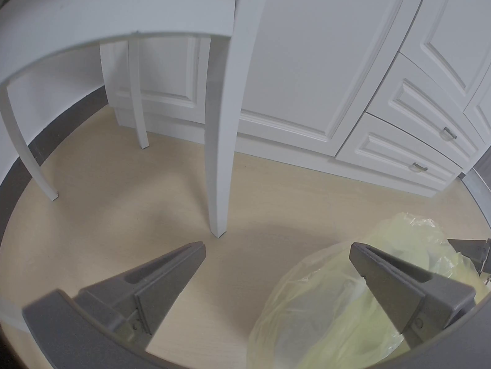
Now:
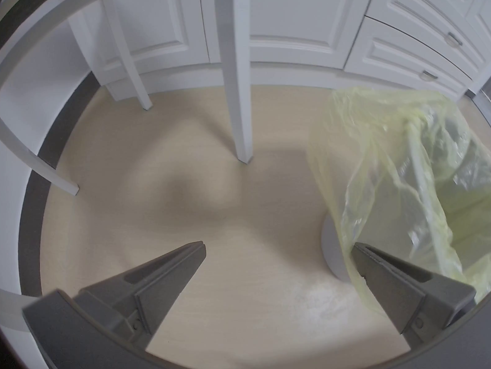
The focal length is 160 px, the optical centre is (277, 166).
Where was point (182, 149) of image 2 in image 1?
[161, 204]
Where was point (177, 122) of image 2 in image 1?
[165, 173]
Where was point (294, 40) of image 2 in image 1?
[293, 124]
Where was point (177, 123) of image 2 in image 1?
[165, 175]
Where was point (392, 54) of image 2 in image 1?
[385, 148]
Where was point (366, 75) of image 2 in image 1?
[356, 164]
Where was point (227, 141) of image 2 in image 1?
[206, 210]
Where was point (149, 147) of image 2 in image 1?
[132, 189]
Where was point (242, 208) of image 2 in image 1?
[201, 282]
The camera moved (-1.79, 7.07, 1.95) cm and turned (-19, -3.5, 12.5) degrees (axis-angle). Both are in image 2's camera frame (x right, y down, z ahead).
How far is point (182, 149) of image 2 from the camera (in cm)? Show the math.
Same point in image 1: (161, 204)
Lens distortion: too large to triangulate
Depth by eye ~ 34.0 cm
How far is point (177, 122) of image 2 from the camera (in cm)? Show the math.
Same point in image 1: (165, 173)
Lens distortion: too large to triangulate
Depth by eye ~ 38.0 cm
